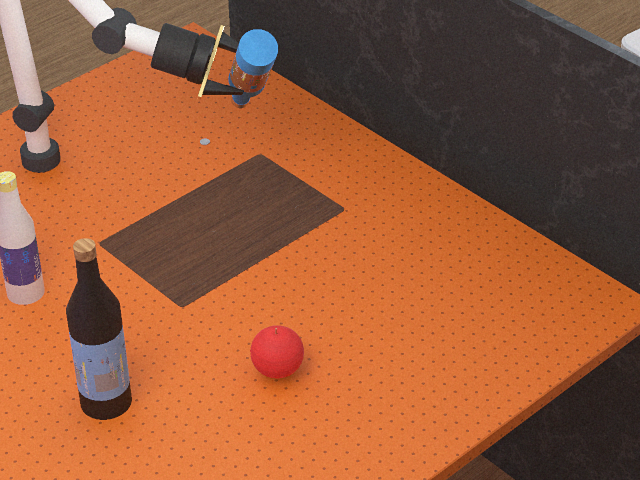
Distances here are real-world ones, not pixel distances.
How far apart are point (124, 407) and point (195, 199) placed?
506mm

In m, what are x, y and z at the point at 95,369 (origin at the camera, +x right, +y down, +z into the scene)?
(-0.318, 0.184, 2.221)

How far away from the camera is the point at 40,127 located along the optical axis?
2.701m

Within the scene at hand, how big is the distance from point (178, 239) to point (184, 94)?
42.4 cm

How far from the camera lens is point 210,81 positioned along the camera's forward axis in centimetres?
246.3

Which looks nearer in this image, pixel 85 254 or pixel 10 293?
pixel 85 254

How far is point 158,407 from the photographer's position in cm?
230.6

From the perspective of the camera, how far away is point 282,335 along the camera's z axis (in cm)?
231.4

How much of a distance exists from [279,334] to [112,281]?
352 millimetres

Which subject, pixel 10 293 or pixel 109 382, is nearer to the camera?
pixel 109 382

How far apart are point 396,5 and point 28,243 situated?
808 mm

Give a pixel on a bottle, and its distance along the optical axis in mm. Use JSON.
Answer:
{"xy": [252, 65], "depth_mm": 2371}

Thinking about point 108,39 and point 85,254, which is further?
point 108,39

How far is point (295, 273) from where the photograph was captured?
2532 mm

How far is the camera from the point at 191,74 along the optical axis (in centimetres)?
245.5

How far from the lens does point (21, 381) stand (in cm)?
235.0

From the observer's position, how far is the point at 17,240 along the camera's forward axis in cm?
239.9

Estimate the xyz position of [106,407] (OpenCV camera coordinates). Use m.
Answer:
(-0.309, 0.243, 2.272)
